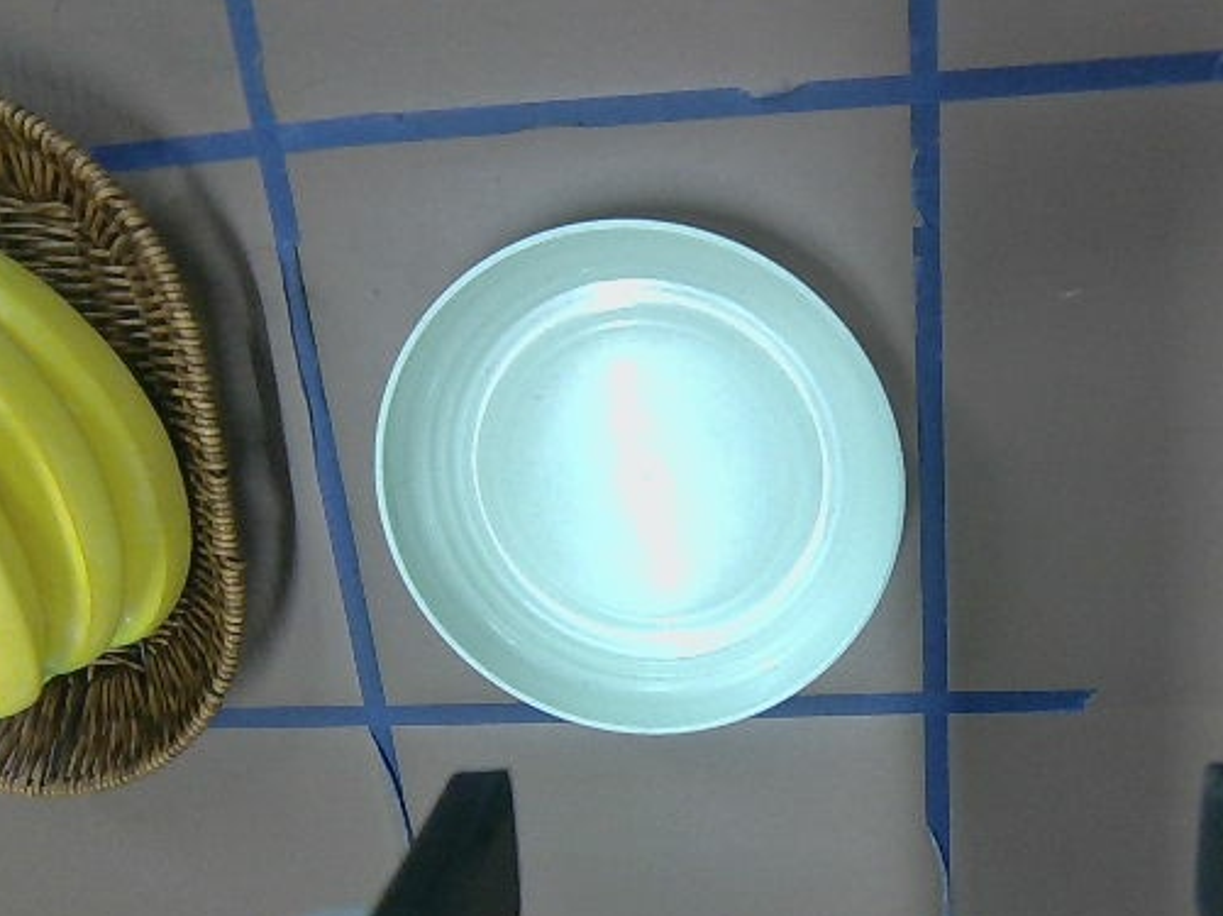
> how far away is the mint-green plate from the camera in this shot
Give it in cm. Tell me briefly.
About 43.7 centimeters from the camera.
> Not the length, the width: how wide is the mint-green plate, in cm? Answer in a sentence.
It's about 19.7 centimeters across.
